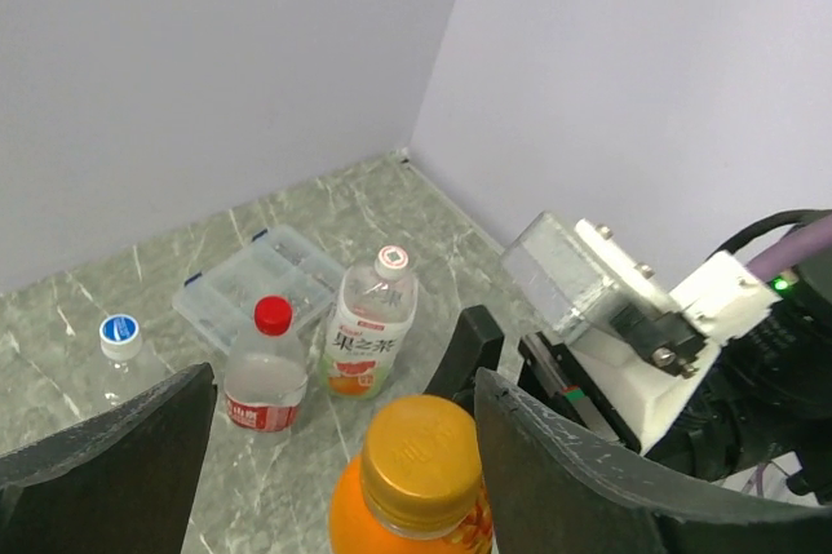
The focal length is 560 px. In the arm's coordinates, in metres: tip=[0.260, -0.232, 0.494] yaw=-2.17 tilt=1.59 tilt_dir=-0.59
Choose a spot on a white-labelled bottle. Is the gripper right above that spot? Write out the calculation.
White-labelled bottle: pixel (374, 310)
Where the gripper would land: below the picture
Error right in the picture ≈ 0.076 m
Error up in the picture ≈ 0.279 m
Picture right, in the arm's axes = (cos(yaw), sin(yaw)) = (cos(-2.17), sin(-2.17)) = (-0.564, -0.826)
Picture up, in the arm's axes = (-sin(yaw), cos(yaw)) = (0.826, -0.564)
Move = error right × picture right + error up × picture up = 0.076 × (-0.564, -0.826) + 0.279 × (0.826, -0.564) = (0.188, -0.220) m
New position = tip + move = (0.260, -0.232) + (0.188, -0.220) = (0.448, -0.452) m
Distance to move = √(0.188² + (-0.220)²) = 0.289 m
Lined up (within 0.02 m)? 0.289 ≥ 0.02, so no
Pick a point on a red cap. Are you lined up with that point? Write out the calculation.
Red cap: pixel (274, 309)
Where the gripper would land: below the picture
Error right in the picture ≈ -0.021 m
Error up in the picture ≈ 0.222 m
Picture right, in the arm's axes = (cos(yaw), sin(yaw)) = (cos(-2.17), sin(-2.17)) = (-0.564, -0.826)
Picture up, in the arm's axes = (-sin(yaw), cos(yaw)) = (0.826, -0.564)
Move = error right × picture right + error up × picture up = -0.021 × (-0.564, -0.826) + 0.222 × (0.826, -0.564) = (0.195, -0.108) m
New position = tip + move = (0.260, -0.232) + (0.195, -0.108) = (0.455, -0.340) m
Distance to move = √(0.195² + (-0.108)²) = 0.223 m
Lined up (within 0.02 m)? 0.223 ≥ 0.02, so no
